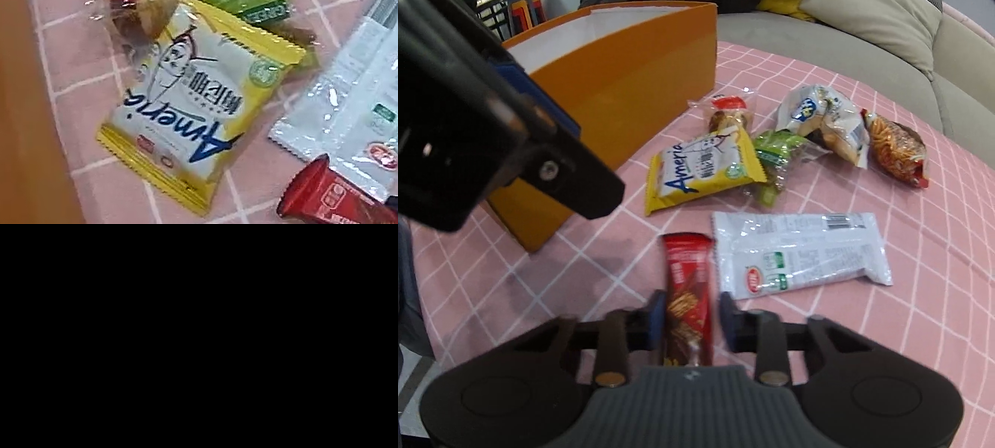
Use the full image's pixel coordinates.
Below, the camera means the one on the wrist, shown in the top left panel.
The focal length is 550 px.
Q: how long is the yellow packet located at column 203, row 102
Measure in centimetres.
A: 8.8 cm.
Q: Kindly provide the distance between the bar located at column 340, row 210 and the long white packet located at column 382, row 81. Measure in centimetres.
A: 7.3 cm.
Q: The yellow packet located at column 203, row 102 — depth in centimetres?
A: 25.2 cm.
